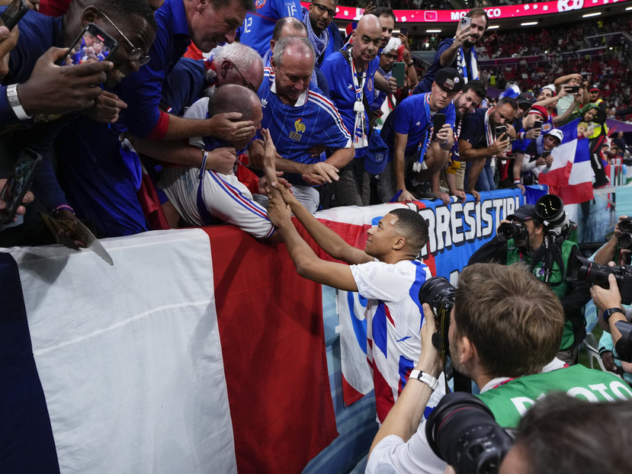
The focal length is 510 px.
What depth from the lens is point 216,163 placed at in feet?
8.31

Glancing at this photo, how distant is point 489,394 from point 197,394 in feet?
4.17

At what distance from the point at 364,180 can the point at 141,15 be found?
11.9 feet

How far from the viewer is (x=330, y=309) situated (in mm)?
3359

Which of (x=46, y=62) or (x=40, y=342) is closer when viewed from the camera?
(x=46, y=62)

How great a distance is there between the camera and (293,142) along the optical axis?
146 inches

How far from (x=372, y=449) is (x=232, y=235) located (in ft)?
4.20

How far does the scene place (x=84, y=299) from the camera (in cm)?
169

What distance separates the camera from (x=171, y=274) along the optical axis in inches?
83.0

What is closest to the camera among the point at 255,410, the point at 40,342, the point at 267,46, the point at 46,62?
the point at 46,62

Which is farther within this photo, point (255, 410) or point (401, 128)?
point (401, 128)

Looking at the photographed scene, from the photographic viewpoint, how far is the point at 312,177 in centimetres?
330

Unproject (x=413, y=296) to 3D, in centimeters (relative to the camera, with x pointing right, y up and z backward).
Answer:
(51, -31, -267)

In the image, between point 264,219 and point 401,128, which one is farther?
point 401,128

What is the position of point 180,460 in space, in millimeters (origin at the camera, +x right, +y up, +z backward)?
(-545, -899, -2049)

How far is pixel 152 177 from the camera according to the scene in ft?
9.12

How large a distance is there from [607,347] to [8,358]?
3.30 m

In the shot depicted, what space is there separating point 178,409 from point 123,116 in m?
1.26

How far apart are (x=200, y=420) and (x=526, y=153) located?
805 cm

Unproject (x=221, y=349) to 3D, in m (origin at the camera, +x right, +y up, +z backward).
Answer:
(-0.43, -0.52, -2.33)

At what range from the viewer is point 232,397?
94.0 inches

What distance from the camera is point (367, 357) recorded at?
344 cm

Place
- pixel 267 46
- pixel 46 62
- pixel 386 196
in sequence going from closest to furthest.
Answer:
pixel 46 62 → pixel 267 46 → pixel 386 196
